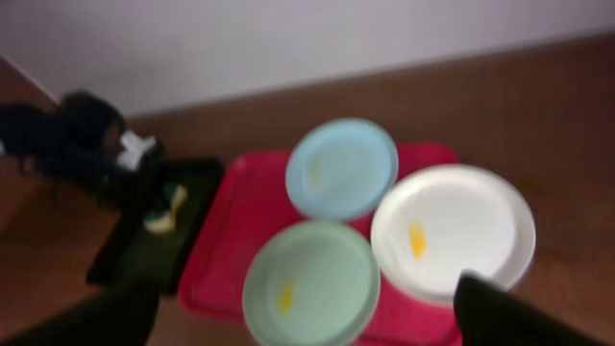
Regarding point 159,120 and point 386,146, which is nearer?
point 386,146

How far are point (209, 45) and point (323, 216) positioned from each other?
1.604ft

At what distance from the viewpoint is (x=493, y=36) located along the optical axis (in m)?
0.58

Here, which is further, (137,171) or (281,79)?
(281,79)

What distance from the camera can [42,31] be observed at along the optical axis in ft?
2.47

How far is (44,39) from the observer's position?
77.4 centimetres

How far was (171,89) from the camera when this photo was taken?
83.8cm

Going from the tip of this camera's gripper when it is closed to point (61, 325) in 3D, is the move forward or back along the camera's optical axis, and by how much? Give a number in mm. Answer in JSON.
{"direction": "back", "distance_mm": 34}

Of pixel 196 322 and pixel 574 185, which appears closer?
pixel 574 185

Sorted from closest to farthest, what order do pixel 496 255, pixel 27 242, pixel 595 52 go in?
pixel 496 255
pixel 595 52
pixel 27 242

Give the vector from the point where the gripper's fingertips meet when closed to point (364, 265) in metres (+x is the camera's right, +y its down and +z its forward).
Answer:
(0.080, 0.090, 0.318)

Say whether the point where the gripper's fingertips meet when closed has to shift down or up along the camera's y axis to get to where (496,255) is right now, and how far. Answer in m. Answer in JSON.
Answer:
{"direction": "down", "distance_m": 0.061}

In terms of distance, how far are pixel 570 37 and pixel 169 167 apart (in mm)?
802

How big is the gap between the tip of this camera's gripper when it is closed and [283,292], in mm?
357

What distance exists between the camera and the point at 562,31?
0.55m

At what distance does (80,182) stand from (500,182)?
0.59 meters

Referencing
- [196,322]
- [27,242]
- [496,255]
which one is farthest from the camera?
[27,242]

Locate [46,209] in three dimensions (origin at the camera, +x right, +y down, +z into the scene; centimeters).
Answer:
(-64.6, 9.3, 77.2)

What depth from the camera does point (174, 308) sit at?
1.578 feet

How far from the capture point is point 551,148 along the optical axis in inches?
17.11

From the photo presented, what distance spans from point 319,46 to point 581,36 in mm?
468

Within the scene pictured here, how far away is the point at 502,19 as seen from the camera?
21.87 inches

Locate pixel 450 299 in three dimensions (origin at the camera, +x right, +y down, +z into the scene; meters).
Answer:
(0.162, 0.142, 0.345)

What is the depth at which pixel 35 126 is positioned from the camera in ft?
1.27

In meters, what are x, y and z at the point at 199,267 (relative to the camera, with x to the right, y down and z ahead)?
(-0.172, 0.156, 0.507)

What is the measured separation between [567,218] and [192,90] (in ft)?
2.67

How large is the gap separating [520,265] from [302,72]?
1.853ft
